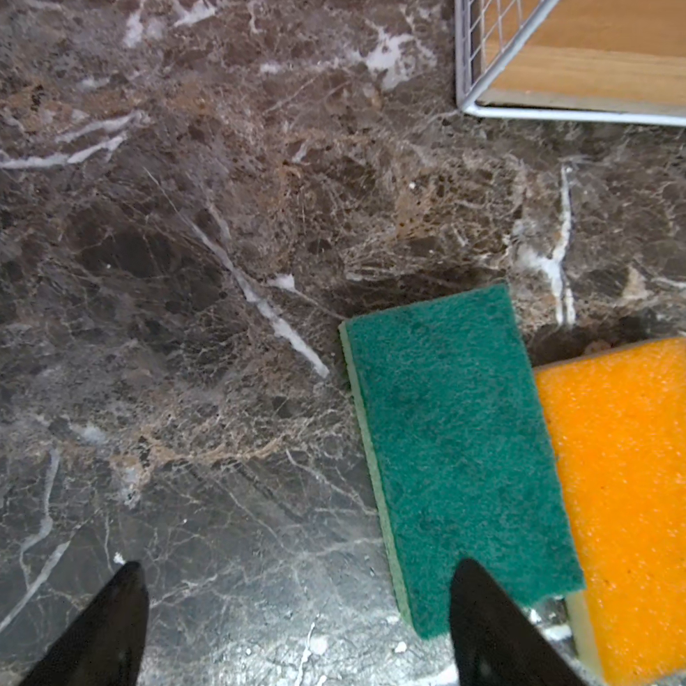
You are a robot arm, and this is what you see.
> Would the gripper's fingertips pass the dark green sponge seen at (459, 452) on a forward move of 5 cm?
Nope.
> Pretend the robot grabs the dark green sponge seen at (459, 452) and brings it to the orange sponge seen at (668, 608). Does the gripper carry it left or right in the frame?
Right.
> For moving the dark green sponge seen at (459, 452) to the orange sponge seen at (668, 608), state the direction in the image: up or down.
Down.
> Does pushing the gripper 4 cm ahead make its fingertips undershoot the orange sponge seen at (668, 608)?
Yep.
